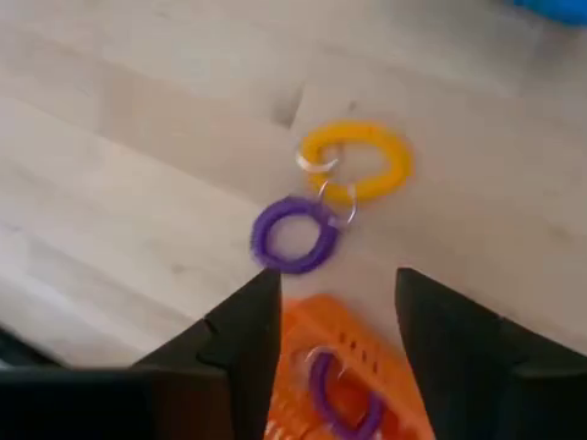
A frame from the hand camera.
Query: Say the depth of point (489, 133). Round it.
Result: Approximately 19cm
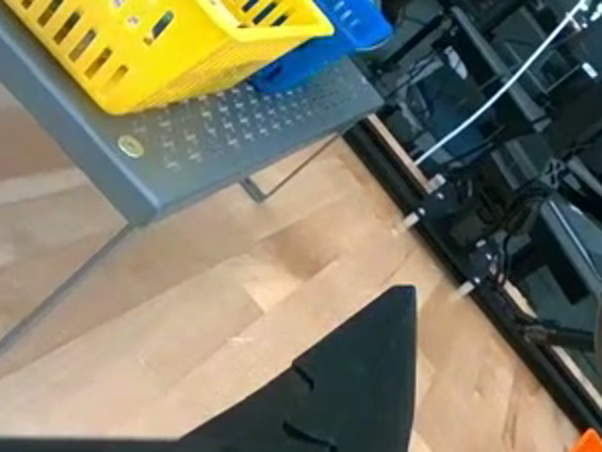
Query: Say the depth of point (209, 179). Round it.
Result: Approximately 25cm
